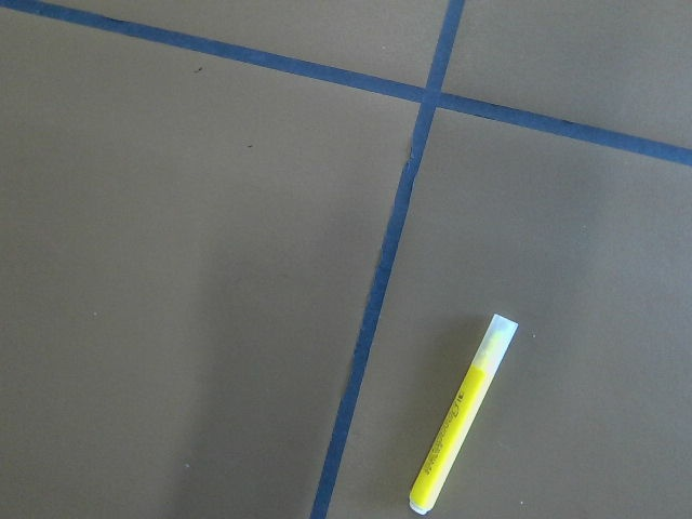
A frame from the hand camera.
Say the depth of the yellow pen at [462, 427]. Measure in centimetres.
roughly 31.2 cm
Say the depth of the point at [342, 400]. Measure in centimetres.
roughly 32.9 cm
Say the depth of the point at [256, 450]. Measure in centimetres.
roughly 33.2 cm
Say the depth of the point at [36, 300]. Measure in centimetres.
roughly 34.8 cm
Say the depth of the point at [596, 186]. Measure in centimetres.
roughly 31.9 cm
Say the depth of the point at [635, 462]. Measure in centimetres.
roughly 31.2 cm
